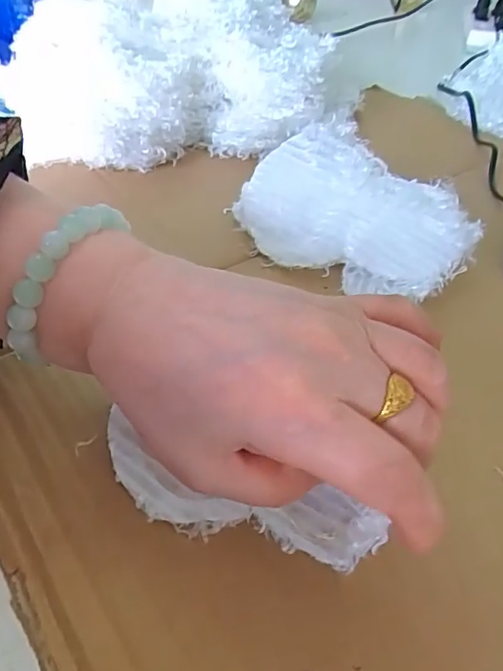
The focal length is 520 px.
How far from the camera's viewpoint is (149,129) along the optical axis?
0.403 meters

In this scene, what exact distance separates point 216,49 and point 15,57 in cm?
18.1

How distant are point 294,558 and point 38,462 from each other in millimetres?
114

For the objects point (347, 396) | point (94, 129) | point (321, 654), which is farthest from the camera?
point (94, 129)

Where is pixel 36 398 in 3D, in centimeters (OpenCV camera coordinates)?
(-10.2, 3.0, 24.8)

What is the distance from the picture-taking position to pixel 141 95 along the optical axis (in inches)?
15.87

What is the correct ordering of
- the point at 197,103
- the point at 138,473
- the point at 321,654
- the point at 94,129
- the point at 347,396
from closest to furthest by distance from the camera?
the point at 347,396
the point at 321,654
the point at 138,473
the point at 94,129
the point at 197,103

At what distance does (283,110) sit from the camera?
0.449m

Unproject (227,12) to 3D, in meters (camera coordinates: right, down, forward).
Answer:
(-0.024, -0.315, 0.506)

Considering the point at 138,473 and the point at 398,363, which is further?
the point at 138,473

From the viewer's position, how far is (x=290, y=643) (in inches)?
6.92

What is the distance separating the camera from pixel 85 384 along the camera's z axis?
0.249 meters

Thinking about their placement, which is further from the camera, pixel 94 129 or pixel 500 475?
pixel 94 129

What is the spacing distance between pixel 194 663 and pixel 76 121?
36.9 centimetres

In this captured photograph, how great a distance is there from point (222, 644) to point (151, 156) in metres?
0.353

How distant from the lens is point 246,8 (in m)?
0.515

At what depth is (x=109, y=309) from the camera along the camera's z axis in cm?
17.7

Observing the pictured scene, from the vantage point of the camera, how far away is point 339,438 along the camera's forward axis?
0.478 feet

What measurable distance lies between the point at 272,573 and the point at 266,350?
9.0cm

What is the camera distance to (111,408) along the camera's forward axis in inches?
9.30

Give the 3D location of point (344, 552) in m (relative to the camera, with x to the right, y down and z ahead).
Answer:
(0.035, 0.081, 0.194)

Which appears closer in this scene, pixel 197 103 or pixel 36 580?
pixel 36 580

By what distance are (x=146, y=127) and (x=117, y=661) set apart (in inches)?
13.95
